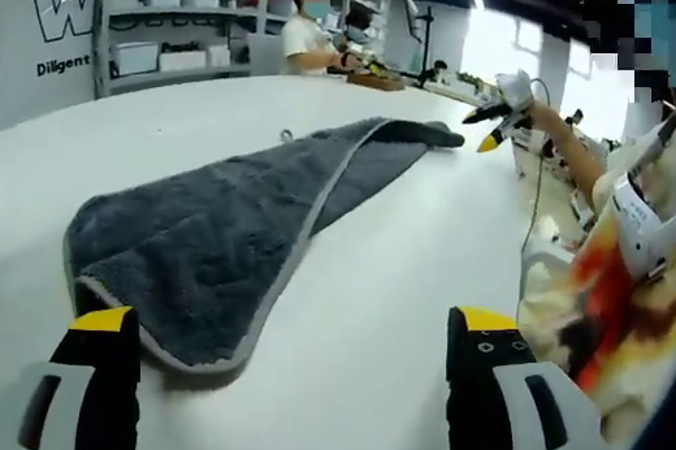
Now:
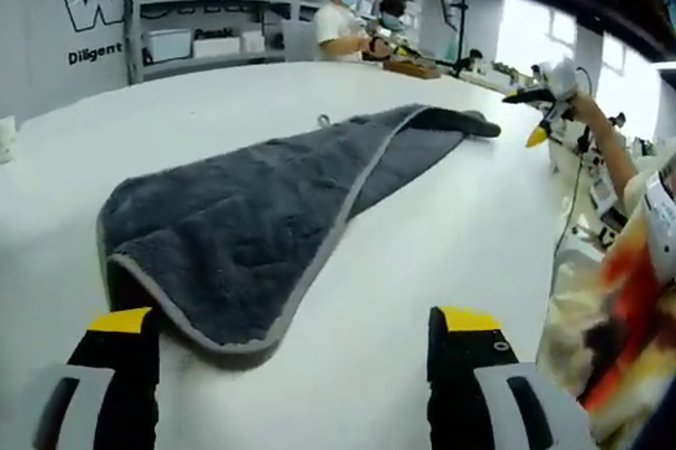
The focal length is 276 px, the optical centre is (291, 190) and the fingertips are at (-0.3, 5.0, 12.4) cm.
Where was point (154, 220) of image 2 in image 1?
[118, 241]
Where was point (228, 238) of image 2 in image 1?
[191, 257]
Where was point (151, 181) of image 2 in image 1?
[114, 200]
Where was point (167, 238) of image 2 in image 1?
[130, 260]
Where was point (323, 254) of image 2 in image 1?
[286, 271]
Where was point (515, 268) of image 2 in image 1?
[481, 274]
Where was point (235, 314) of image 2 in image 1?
[202, 335]
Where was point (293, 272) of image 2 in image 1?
[256, 290]
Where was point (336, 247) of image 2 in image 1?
[299, 264]
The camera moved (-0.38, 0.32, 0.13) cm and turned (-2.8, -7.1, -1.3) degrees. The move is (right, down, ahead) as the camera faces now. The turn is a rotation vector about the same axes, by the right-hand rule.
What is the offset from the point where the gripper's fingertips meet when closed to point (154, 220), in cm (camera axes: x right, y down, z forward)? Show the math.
Match in image 1: (118, 241)
Lens distortion: too large to triangulate
Depth ≈ 22.1 cm
Right of the camera ≈ -12.1 cm
Down from the camera ≈ 2.6 cm
From the fingertips = (right, down, depth) - fingertips = (-12.1, 2.6, 22.1) - (-0.3, 5.0, 12.4) = (-11.8, -2.4, 9.7) cm
Between the fingers? no
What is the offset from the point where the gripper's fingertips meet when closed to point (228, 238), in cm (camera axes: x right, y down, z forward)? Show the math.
Match in image 1: (191, 257)
Lens distortion: small
Corrected for the turn = (191, 257) rotated by (2.8, 7.1, 1.3) degrees = (228, 239)
Disparity in y = 239 - 238 = 1 px, too small to triangulate
Depth ≈ 18.8 cm
Right of the camera = (x - centre x) × depth / focal length = (228 - 291) × 18.8 / 276 = -4.3 cm
Down from the camera = (y - centre y) × depth / focal length = (238 - 190) × 18.8 / 276 = 3.3 cm
From the fingertips = (right, down, depth) - fingertips = (-4.3, 3.3, 18.8) - (-0.3, 5.0, 12.4) = (-4.0, -1.7, 6.4) cm
Between the fingers? no
